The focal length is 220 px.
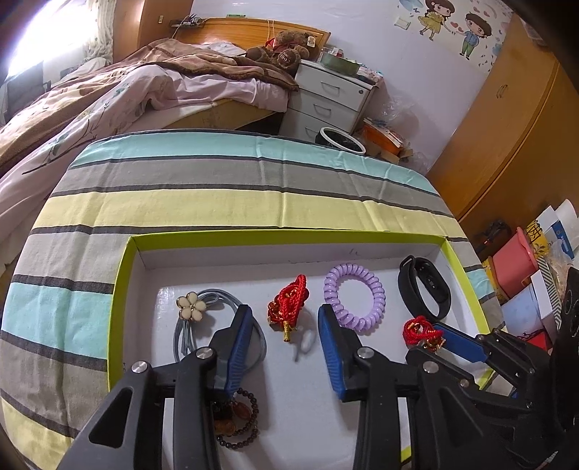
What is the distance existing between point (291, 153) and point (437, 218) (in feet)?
0.779

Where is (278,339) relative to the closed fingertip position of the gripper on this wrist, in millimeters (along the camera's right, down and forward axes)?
(-5, 17, -3)

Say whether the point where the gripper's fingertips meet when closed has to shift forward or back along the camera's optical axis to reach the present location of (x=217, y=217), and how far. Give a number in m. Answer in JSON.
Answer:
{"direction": "forward", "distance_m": 0.042}

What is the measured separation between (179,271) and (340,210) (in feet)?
0.529

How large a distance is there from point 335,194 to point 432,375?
20.5cm

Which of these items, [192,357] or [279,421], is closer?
[192,357]

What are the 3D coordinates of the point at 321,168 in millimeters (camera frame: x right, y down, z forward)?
(42, -104, 257)

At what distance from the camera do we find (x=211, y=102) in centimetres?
63.2

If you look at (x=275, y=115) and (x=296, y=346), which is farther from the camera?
(x=275, y=115)

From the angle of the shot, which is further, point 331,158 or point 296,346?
point 331,158

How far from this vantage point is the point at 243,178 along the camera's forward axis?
0.682 feet

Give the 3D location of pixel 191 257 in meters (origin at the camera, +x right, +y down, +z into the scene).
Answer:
(-0.060, 0.003, 0.130)

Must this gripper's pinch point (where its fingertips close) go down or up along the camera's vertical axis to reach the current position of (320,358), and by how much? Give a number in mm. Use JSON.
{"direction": "down", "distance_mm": 30}

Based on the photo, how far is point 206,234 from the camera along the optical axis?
0.124 metres

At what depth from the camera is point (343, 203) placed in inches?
8.98

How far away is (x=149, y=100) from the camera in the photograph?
0.436 m

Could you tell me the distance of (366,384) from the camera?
67 millimetres

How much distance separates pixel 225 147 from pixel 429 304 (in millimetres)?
275

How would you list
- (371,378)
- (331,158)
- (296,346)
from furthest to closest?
(331,158) → (296,346) → (371,378)

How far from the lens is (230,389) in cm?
6.7

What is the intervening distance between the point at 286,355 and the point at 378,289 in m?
0.088

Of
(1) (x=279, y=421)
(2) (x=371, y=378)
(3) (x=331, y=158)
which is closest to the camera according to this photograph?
(2) (x=371, y=378)

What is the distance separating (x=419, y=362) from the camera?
119mm

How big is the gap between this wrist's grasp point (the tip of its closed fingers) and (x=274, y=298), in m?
0.011

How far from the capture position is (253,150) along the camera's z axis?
0.784ft

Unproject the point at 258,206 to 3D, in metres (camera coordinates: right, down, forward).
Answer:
(-0.025, -0.040, 0.191)

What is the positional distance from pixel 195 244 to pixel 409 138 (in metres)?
1.651
